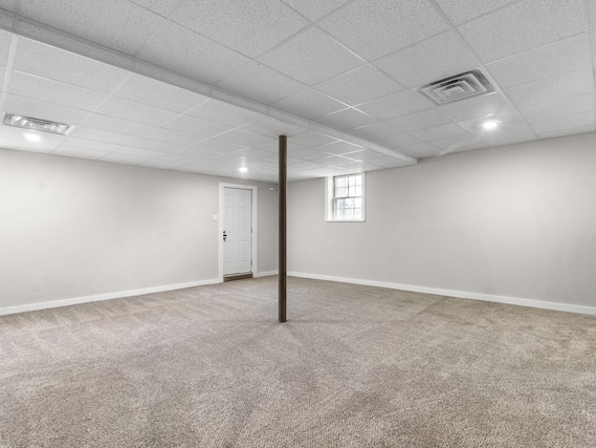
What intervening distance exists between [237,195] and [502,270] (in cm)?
600

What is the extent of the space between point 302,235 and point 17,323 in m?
5.70

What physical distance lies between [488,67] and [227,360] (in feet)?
11.7

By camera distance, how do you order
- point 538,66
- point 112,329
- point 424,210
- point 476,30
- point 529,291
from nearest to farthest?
point 476,30
point 538,66
point 112,329
point 529,291
point 424,210

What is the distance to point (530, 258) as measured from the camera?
4.88 m

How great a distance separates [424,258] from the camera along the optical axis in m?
6.08

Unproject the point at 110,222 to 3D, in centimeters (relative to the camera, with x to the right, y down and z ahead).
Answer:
(-349, -2, 602)

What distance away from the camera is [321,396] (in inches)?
92.0

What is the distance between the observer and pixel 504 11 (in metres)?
1.97

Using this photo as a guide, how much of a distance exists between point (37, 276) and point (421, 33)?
249 inches

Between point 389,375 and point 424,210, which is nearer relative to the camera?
point 389,375

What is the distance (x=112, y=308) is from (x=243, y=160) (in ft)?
10.8

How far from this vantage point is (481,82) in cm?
294

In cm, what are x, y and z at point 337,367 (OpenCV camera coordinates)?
(36, 129, 281)

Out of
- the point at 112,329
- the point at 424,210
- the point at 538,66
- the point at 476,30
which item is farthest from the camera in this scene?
the point at 424,210

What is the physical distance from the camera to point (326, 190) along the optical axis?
25.8 feet

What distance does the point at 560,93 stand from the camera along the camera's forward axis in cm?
313

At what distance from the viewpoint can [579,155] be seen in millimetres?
4458

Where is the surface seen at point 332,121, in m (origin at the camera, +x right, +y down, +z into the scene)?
(0.45, -1.33, 4.05)

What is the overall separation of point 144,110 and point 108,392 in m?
2.75

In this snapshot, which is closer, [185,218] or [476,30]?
[476,30]

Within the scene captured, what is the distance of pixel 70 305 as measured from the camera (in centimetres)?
546

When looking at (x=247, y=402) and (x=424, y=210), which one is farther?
(x=424, y=210)
